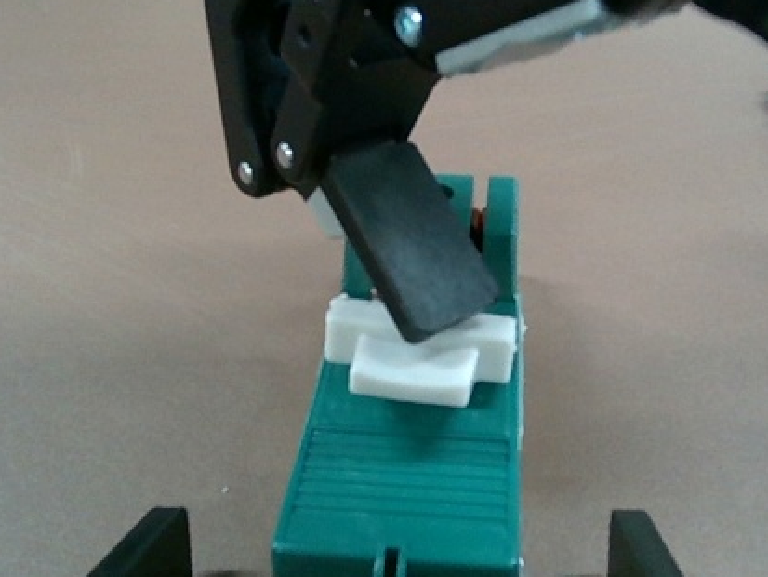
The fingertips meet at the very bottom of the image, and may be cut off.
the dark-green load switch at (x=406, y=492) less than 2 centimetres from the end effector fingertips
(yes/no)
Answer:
No.
